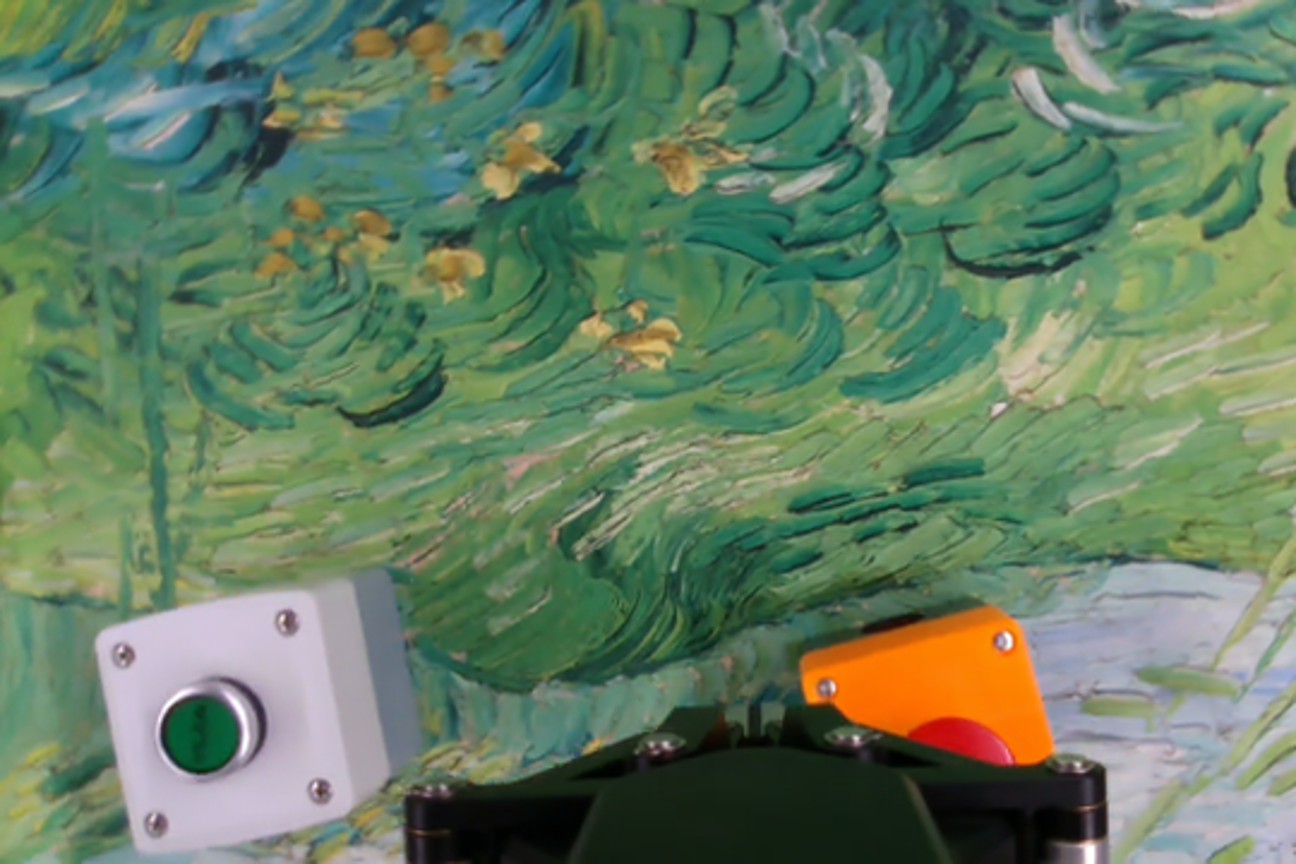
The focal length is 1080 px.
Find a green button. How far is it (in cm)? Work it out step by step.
Position in the image: (246, 711)
Endpoints: (158, 738), (259, 721)
Apparent size = √((259 - 158)² + (738 - 721)²) = 102 px
Actual size ≈ 3.0 cm
Depth = focal length × actual size / apparent size = 1080 × 3.0 / 102 = 31.8 cm
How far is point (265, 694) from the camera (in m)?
0.337
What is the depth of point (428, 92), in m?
0.413
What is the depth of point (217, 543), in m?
0.411
